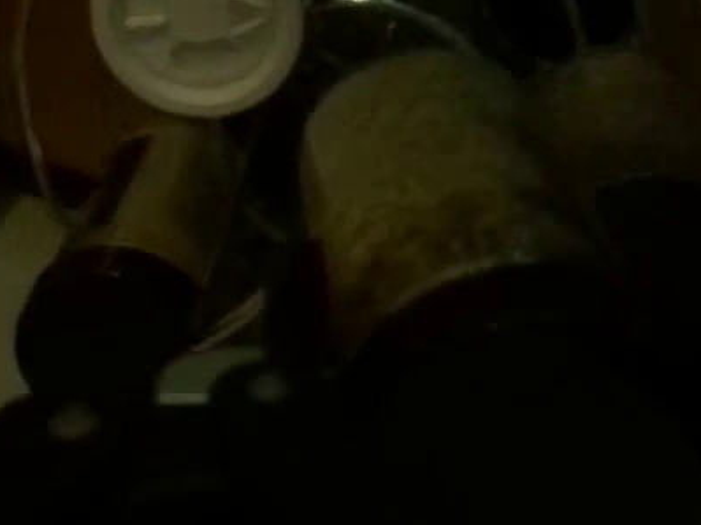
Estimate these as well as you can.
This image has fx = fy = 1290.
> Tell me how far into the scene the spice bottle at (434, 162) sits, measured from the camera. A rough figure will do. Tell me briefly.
About 175 mm.
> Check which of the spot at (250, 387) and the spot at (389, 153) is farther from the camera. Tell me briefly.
My answer is the spot at (389, 153).
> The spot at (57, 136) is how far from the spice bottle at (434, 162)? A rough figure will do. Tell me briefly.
Straight line: 381 mm.
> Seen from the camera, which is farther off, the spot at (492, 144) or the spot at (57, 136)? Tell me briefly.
The spot at (57, 136), I'd say.
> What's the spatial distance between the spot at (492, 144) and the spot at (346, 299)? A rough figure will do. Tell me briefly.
approx 37 mm
